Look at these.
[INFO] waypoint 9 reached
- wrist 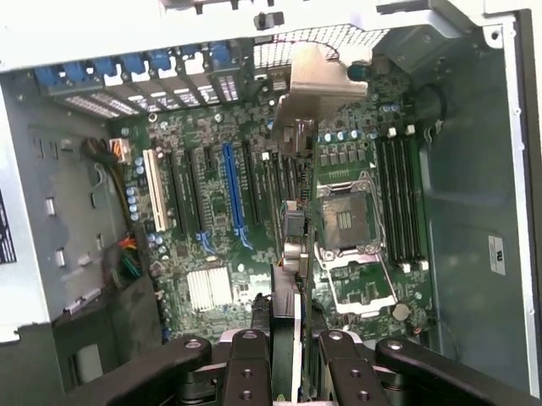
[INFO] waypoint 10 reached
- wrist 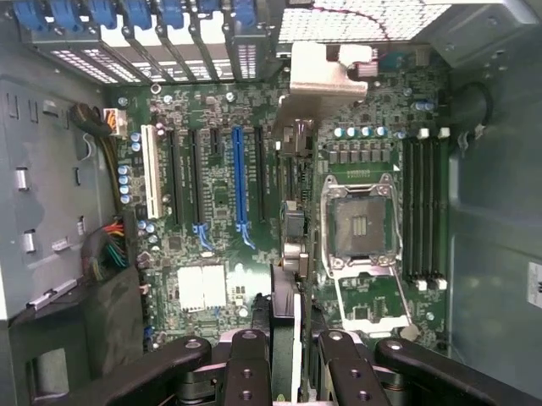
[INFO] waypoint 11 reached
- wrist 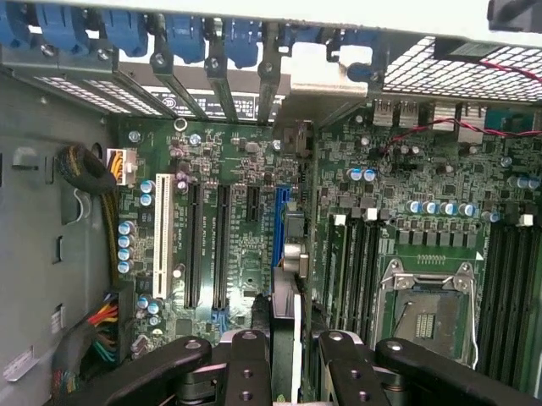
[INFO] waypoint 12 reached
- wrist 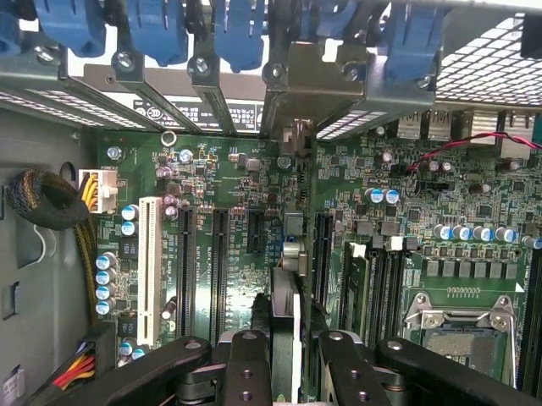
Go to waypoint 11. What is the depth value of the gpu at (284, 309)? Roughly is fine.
roughly 13 cm
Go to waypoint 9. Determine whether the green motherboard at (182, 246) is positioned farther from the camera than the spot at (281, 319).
yes
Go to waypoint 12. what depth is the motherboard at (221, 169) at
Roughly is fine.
roughly 20 cm
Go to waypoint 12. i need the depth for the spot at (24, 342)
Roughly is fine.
roughly 15 cm
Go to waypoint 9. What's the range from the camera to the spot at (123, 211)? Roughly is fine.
roughly 36 cm
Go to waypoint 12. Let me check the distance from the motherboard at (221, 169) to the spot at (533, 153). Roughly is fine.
roughly 19 cm
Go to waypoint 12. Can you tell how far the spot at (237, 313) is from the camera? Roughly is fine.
roughly 21 cm
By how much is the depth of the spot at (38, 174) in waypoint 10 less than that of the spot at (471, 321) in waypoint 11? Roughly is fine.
4 cm
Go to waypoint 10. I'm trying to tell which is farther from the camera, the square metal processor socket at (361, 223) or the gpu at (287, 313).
the square metal processor socket
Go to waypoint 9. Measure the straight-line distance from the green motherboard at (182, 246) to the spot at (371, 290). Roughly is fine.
roughly 22 cm
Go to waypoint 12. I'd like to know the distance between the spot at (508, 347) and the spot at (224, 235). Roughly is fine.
roughly 20 cm
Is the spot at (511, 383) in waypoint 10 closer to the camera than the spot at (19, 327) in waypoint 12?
no
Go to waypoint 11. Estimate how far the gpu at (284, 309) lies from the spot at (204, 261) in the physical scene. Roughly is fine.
roughly 12 cm
